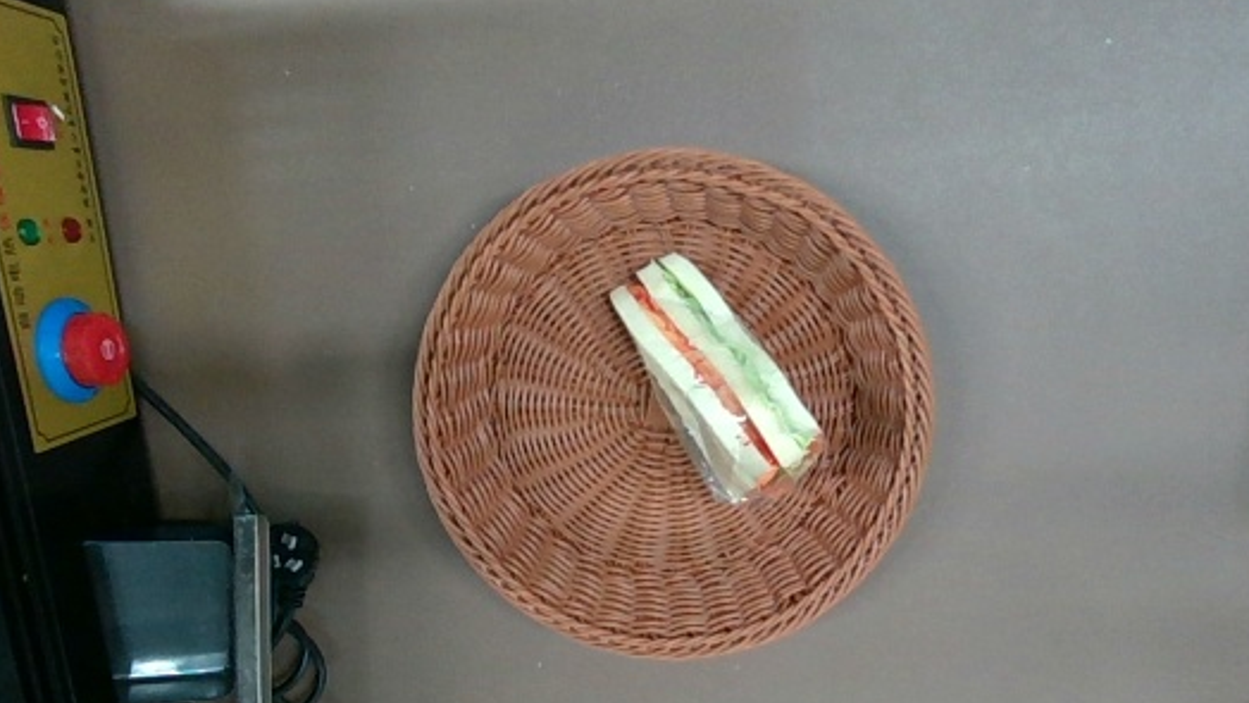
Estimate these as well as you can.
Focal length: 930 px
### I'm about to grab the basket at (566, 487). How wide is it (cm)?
28.9 cm

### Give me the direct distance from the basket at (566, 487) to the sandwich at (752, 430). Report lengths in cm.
16.0 cm

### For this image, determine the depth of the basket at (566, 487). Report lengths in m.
0.579 m

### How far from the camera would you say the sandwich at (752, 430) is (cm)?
45.9 cm

